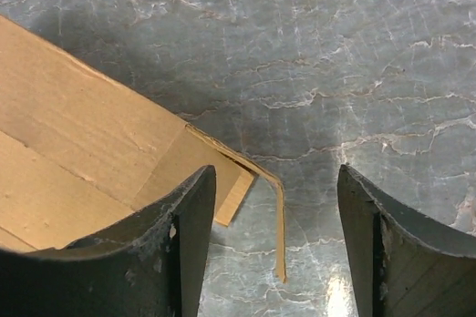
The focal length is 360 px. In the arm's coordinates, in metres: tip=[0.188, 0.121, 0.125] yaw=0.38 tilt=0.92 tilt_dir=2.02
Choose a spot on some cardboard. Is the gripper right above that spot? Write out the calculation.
Cardboard: pixel (85, 150)
Where the gripper would land: (291, 162)
Error right in the image: about -0.092 m
Error up in the image: about 0.011 m
Image right, in the arm's axes = (cos(yaw), sin(yaw)) = (cos(0.38), sin(0.38)) = (0.929, 0.371)
Image up, in the arm's axes = (-sin(yaw), cos(yaw)) = (-0.371, 0.929)
Move = error right * image right + error up * image up = -0.092 * (0.929, 0.371) + 0.011 * (-0.371, 0.929) = (-0.090, -0.024) m
New position = tip + move = (0.188, 0.121) + (-0.090, -0.024) = (0.098, 0.097) m
Length of the move = sqrt((-0.090)^2 + (-0.024)^2) = 0.093 m
Lined up (within 0.02 m)? 0.093 >= 0.02, so no
